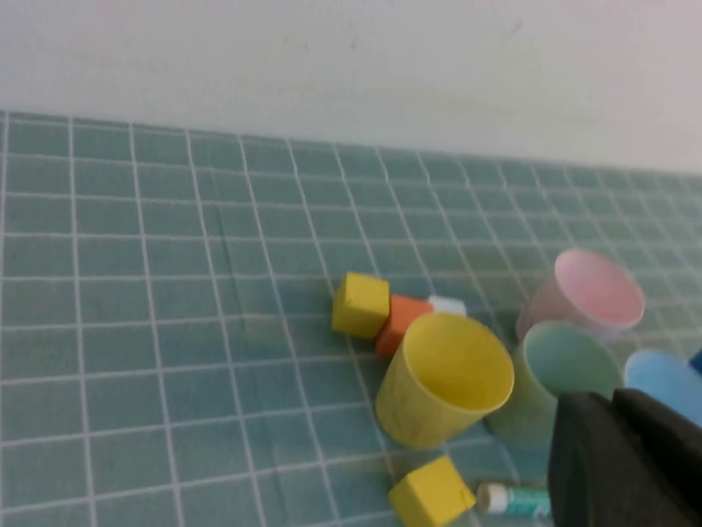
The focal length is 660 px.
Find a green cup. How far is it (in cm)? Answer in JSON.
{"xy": [559, 359], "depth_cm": 50.2}
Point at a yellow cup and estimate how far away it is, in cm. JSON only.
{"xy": [450, 376], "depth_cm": 47.9}
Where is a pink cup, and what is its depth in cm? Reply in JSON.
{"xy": [588, 291], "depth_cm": 59.1}
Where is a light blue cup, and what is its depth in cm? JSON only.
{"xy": [654, 372], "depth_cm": 50.6}
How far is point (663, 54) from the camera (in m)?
0.687
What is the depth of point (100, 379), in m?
0.428
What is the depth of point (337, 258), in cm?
56.5
